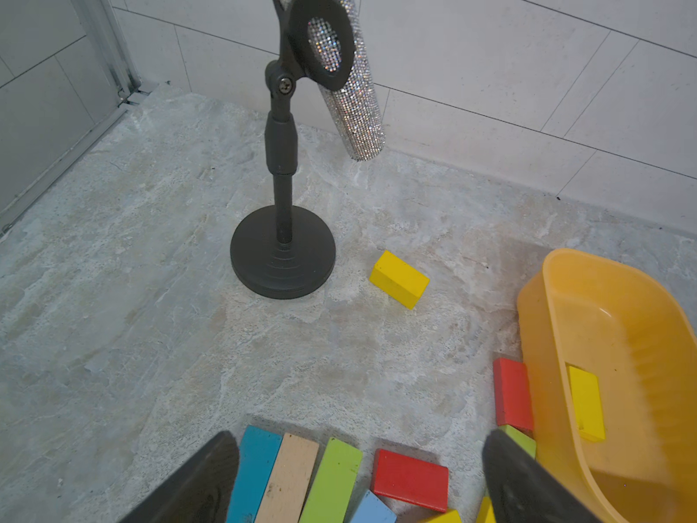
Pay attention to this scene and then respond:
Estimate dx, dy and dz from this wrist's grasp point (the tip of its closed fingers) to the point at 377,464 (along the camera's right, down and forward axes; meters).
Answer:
(0.018, 0.094, 0.128)

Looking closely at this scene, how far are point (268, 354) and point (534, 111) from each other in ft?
1.45

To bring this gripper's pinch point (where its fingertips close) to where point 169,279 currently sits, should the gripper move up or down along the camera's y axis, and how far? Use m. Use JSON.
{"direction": "up", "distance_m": 0.037}

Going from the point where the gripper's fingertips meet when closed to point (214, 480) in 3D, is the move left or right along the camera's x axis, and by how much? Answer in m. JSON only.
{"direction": "left", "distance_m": 0.041}

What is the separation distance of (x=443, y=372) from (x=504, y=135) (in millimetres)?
337

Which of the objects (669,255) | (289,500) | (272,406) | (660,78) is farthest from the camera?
(669,255)

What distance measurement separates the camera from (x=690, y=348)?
26.4 centimetres

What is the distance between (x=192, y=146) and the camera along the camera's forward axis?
1.274 feet

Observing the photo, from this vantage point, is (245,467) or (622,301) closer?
(245,467)

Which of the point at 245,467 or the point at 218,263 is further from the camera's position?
the point at 218,263

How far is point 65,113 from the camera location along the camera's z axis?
0.40 m

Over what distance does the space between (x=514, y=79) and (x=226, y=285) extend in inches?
16.41

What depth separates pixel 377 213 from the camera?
0.38m

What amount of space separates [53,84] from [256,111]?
0.767ft

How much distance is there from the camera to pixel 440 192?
1.357 ft

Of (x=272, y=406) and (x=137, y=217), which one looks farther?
(x=137, y=217)

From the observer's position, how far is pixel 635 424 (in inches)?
10.78

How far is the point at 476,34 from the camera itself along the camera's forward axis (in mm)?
346

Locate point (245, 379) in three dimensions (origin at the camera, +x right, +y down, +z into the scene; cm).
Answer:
(-8.7, 9.5, 25.2)

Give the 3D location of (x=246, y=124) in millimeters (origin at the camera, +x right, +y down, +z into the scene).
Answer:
(-143, -180, 428)

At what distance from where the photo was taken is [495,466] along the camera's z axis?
0.262 ft

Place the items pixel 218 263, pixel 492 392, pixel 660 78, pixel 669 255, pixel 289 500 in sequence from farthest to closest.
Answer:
pixel 669 255 > pixel 660 78 > pixel 218 263 > pixel 492 392 > pixel 289 500

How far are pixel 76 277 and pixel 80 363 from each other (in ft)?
0.26

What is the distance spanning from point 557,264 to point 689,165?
0.32m

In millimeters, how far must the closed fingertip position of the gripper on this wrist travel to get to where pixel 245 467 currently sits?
163

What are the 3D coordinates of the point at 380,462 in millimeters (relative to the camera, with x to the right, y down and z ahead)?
(25, 146, 220)

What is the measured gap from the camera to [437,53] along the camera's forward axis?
367mm
